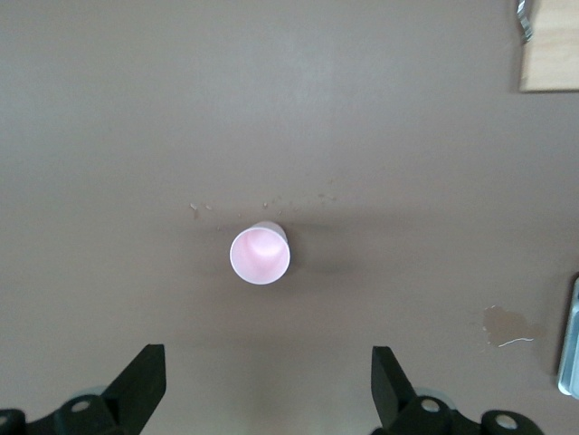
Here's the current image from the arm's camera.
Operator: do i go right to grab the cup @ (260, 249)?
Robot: no
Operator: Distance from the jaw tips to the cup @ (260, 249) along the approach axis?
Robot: 13.7 inches
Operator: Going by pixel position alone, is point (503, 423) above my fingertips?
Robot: no
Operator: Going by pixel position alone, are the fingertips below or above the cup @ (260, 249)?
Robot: below
